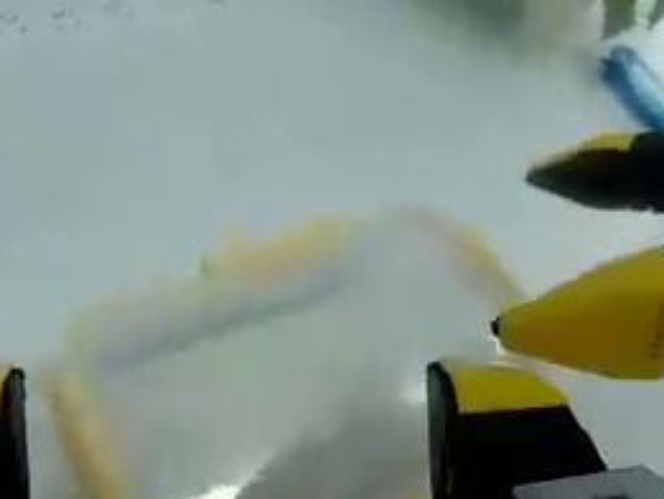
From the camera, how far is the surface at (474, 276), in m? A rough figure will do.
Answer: 0.33 meters.
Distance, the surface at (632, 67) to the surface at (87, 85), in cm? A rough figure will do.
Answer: 64 centimeters.
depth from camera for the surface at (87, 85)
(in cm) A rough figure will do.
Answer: 29 centimeters.
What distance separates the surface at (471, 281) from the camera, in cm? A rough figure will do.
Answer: 33 centimeters.
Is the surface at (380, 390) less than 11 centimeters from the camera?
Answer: Nope.
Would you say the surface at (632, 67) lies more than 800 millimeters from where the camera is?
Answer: Nope.
